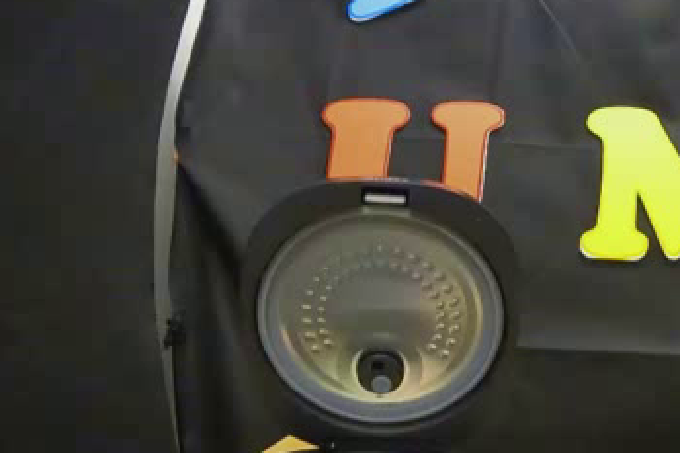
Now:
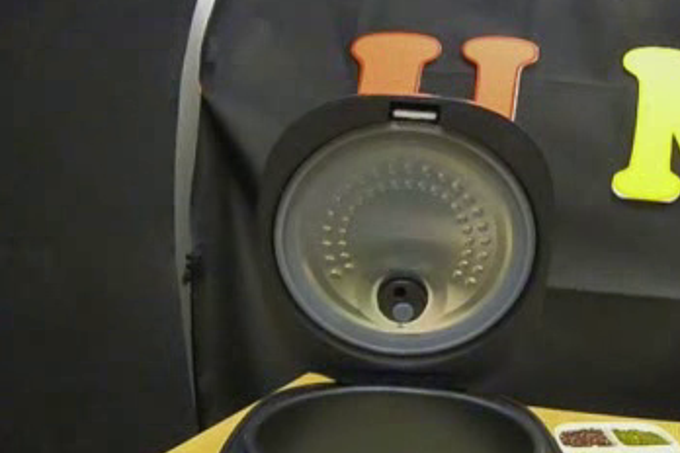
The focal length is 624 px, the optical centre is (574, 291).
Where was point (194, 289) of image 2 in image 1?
[176, 353]
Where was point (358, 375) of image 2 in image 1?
[341, 443]
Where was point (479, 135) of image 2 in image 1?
[446, 217]
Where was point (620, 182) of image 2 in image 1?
[587, 243]
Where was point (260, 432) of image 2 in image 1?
out of view
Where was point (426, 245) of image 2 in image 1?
[402, 316]
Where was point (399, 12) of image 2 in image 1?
[369, 77]
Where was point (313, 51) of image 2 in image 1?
[286, 117]
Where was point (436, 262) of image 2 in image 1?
[411, 334]
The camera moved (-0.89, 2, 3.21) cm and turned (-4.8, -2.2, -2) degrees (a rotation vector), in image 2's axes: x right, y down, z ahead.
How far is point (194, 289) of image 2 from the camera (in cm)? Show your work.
In image 1: (176, 353)
Lens distortion: too large to triangulate
Estimated depth: about 100.2 cm
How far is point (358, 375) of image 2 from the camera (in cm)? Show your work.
In image 1: (341, 443)
Lens distortion: too large to triangulate
Estimated depth: about 48.4 cm
